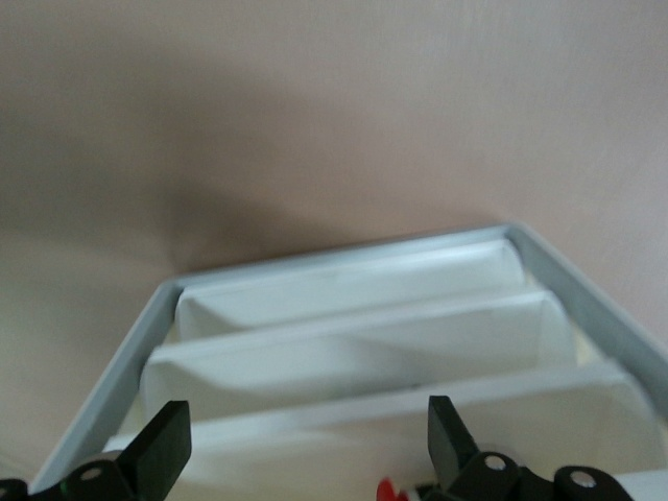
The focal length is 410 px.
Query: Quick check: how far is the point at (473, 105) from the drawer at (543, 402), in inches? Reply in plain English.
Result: Between the point at (473, 105) and the drawer at (543, 402), the distance is 7.4 in.
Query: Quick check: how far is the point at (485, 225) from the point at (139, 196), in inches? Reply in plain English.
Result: Between the point at (485, 225) and the point at (139, 196), the distance is 10.3 in.
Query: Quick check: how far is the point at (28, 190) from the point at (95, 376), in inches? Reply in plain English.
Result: Between the point at (28, 190) and the point at (95, 376), the distance is 7.4 in.
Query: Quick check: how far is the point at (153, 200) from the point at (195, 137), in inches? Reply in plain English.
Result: Between the point at (153, 200) and the point at (195, 137), the distance is 2.4 in.
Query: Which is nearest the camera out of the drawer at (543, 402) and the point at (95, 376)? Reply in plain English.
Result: The nearer to the camera, of the drawer at (543, 402) and the point at (95, 376), is the drawer at (543, 402).
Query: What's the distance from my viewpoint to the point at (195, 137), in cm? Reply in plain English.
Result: The point at (195, 137) is at a depth of 27.7 cm.
